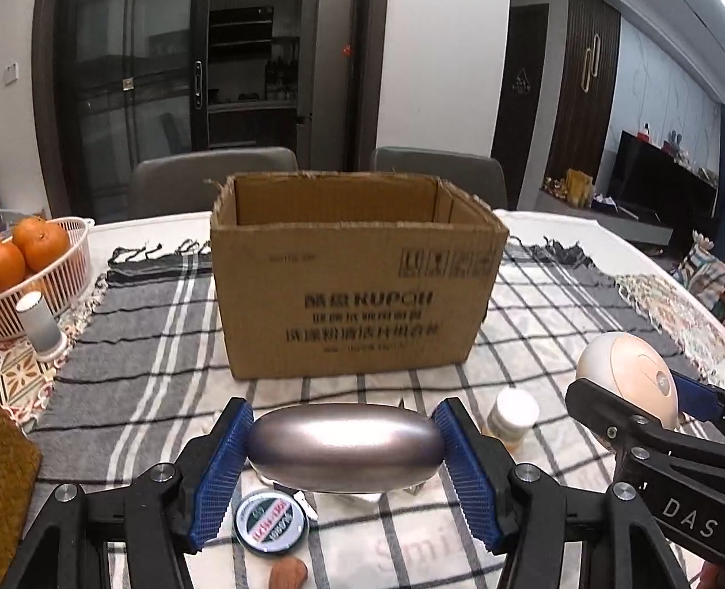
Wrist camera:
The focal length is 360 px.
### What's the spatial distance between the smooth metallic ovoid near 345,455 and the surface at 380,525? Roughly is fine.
The distance is about 167 mm.

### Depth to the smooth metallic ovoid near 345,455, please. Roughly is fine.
I'd say 90 mm.

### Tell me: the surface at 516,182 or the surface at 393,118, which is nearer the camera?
That's the surface at 393,118.

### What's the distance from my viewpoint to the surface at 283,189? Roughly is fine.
It's roughly 355 mm from the lens.

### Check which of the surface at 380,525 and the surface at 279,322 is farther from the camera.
The surface at 279,322 is the farther one.

